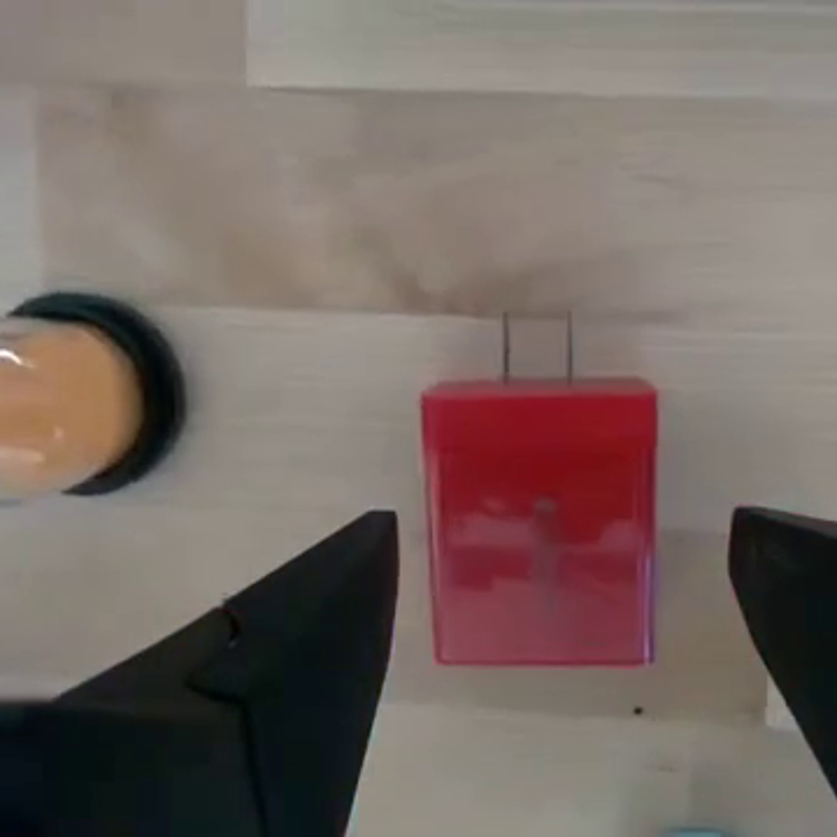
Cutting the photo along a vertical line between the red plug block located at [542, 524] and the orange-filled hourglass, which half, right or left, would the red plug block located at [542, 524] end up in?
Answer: right
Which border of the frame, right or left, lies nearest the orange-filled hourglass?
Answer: left
